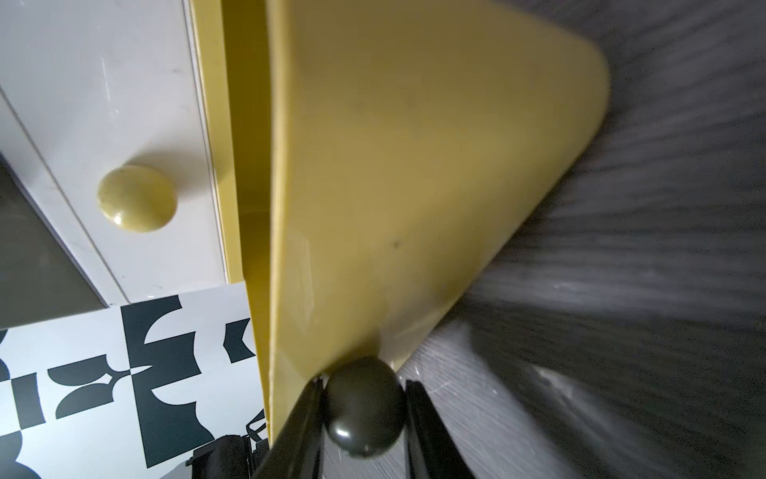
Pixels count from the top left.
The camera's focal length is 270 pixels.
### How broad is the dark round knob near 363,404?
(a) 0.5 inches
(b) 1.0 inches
b

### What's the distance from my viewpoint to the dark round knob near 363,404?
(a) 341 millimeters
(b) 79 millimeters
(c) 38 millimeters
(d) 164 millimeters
b

